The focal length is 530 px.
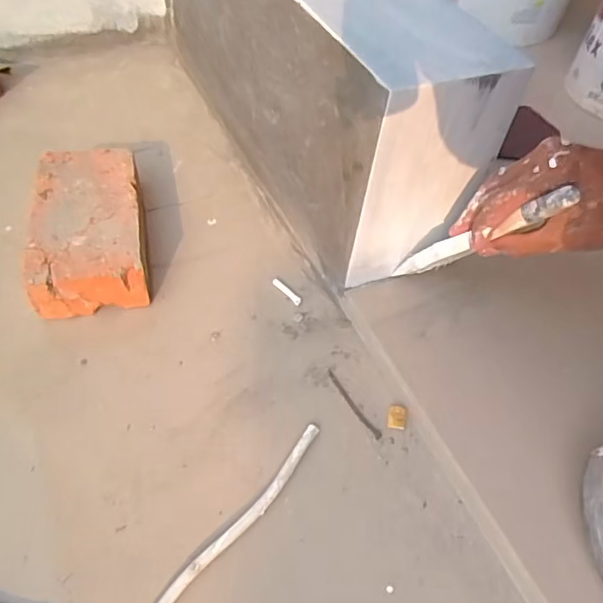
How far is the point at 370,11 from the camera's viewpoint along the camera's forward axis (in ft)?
1.42

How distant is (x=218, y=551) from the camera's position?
377 millimetres

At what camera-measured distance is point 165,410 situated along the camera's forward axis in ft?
1.47

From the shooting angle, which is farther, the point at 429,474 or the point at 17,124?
the point at 17,124

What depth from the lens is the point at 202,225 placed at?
58.7cm

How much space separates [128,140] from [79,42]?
0.757 ft

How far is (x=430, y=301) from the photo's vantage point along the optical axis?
1.641 ft

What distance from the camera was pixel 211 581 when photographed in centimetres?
36.8

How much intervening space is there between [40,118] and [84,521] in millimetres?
522

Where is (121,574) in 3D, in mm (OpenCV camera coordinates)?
(-126, 190, 369)

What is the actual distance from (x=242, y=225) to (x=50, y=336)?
0.23m

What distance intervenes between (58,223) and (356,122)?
29.7 centimetres

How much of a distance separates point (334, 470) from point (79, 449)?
20.5 centimetres

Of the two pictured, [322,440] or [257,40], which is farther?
[257,40]

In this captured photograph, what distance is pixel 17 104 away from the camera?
69.7 centimetres

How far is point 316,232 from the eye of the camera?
528 millimetres

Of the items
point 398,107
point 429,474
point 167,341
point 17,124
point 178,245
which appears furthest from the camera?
point 17,124

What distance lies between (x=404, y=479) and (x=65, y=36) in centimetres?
76.3

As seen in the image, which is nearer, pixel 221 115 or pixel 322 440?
pixel 322 440

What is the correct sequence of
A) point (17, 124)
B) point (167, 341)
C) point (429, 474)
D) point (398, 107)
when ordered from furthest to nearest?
point (17, 124)
point (167, 341)
point (429, 474)
point (398, 107)

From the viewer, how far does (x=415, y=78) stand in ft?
1.21

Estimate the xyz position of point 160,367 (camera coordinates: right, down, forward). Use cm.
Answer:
(-12.6, 5.9, 47.3)

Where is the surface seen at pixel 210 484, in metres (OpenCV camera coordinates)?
(-0.071, 0.143, 0.413)
